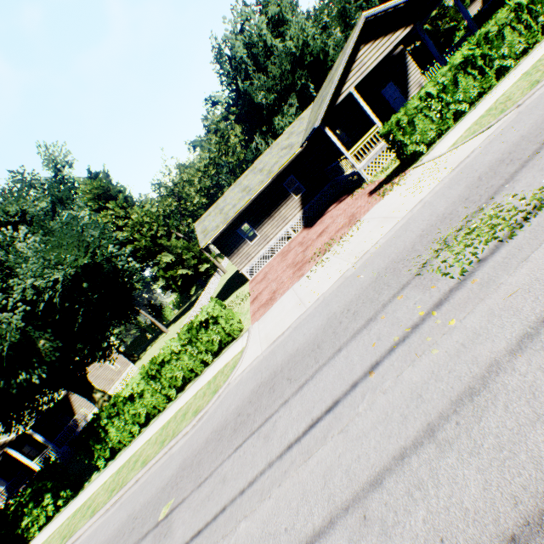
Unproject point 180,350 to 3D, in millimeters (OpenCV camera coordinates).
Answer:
(-4504, 3875, 13406)

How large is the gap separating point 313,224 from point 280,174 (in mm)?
4832

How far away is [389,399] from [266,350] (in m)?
5.32

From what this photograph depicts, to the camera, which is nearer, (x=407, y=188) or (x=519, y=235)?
(x=519, y=235)

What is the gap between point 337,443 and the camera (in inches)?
169

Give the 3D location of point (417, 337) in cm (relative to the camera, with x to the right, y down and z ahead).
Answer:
(250, 113, 466)

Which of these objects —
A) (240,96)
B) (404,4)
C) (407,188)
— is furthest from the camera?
(240,96)

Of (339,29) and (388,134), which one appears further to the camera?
(339,29)

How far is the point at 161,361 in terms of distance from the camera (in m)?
12.6

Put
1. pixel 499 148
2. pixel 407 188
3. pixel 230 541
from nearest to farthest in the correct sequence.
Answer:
pixel 230 541, pixel 499 148, pixel 407 188

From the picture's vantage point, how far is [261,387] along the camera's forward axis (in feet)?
24.5

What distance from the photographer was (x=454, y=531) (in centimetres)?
258

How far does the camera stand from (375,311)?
20.1 ft

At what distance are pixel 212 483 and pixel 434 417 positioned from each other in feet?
16.5

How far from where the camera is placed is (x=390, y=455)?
140 inches

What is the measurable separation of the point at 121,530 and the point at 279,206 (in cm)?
1889

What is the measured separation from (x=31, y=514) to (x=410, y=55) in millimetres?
40090

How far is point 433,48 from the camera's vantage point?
15.5m

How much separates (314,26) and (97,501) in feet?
212

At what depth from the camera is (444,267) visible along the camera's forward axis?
5.50 metres

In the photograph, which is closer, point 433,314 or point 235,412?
point 433,314

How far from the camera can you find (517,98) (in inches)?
345

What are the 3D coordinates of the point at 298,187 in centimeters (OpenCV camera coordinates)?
(301, -949, 3053)
